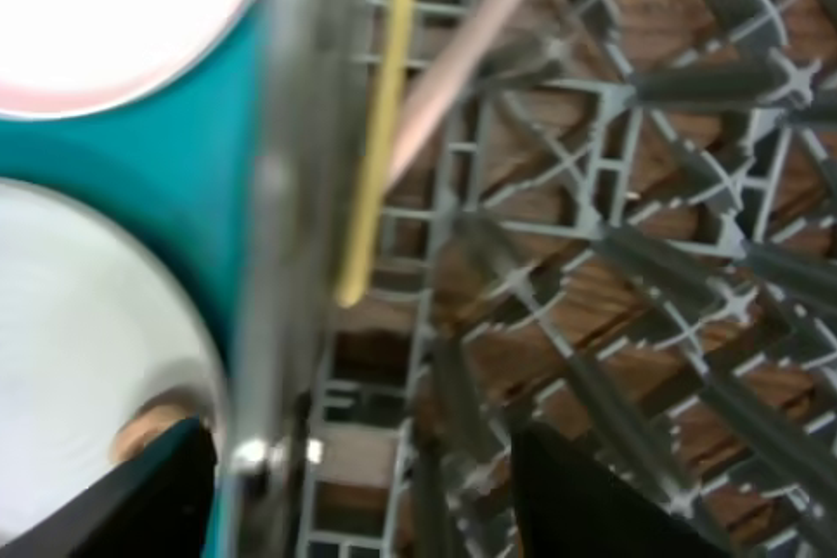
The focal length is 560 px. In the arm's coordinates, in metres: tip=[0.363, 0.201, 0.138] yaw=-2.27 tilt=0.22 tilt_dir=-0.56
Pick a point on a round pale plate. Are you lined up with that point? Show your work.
Round pale plate: at (9, 326)
Spot straight below the gripper: (371, 285)
Error right in the image ~ -0.152 m
Error up in the image ~ -0.029 m
Image right, in the arm's axes = (cos(yaw), sin(yaw)) = (cos(-2.27), sin(-2.27)) = (-0.644, -0.765)
Image up, in the arm's axes = (-sin(yaw), cos(yaw)) = (0.765, -0.644)
Move = error right * image right + error up * image up = -0.152 * (-0.644, -0.765) + (-0.029) * (0.765, -0.644) = (0.076, 0.135) m
New position = tip + move = (0.363, 0.201) + (0.076, 0.135) = (0.439, 0.336) m
Length of the move = sqrt(0.076**2 + 0.135**2) = 0.155 m
Lined up (within 0.02 m)? 0.155 >= 0.02, so no
